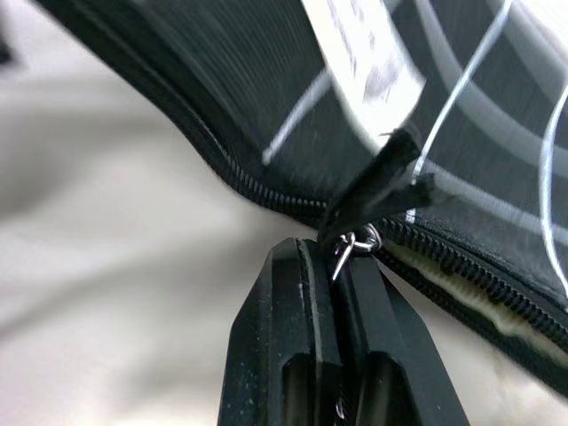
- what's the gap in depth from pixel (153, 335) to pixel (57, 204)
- 2.2 cm
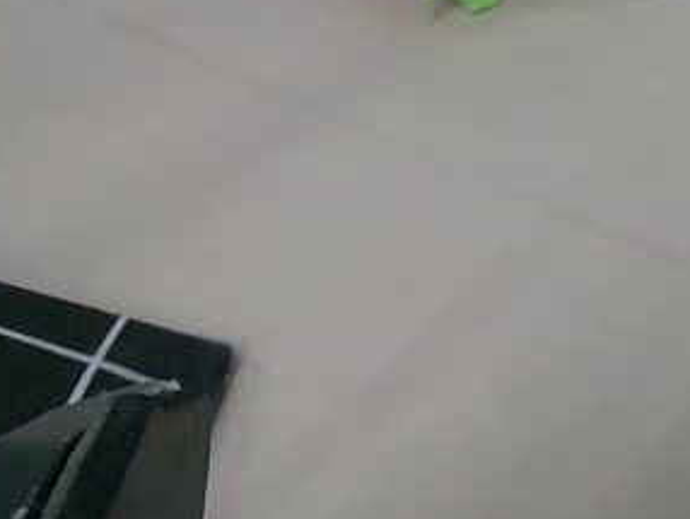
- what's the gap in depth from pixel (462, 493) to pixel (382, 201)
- 7.0 cm
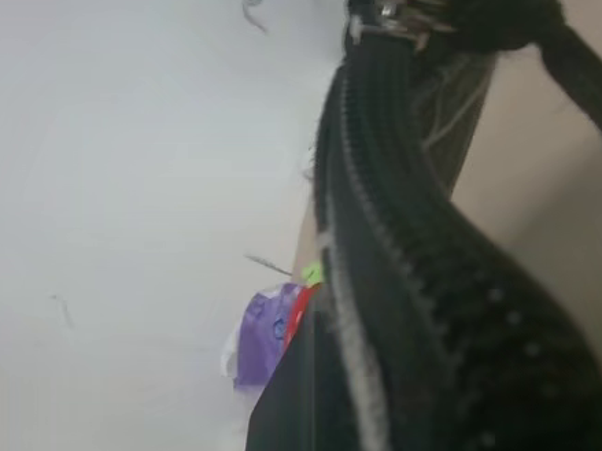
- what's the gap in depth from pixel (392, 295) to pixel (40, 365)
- 50.0 cm
